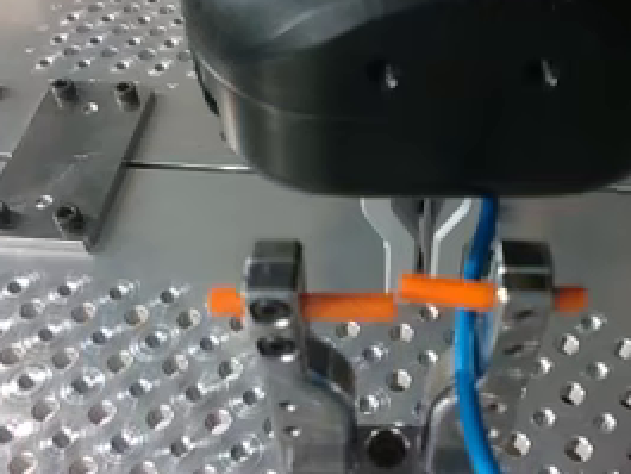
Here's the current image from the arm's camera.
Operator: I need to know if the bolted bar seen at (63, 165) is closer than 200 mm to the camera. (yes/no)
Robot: No.
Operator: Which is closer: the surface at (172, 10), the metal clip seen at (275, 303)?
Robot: The metal clip seen at (275, 303).
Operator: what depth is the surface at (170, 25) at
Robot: 400 mm.
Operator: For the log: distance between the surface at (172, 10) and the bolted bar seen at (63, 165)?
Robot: 129 mm.
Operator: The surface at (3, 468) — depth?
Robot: 243 mm.
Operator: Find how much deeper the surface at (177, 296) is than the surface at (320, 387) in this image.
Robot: 196 mm.
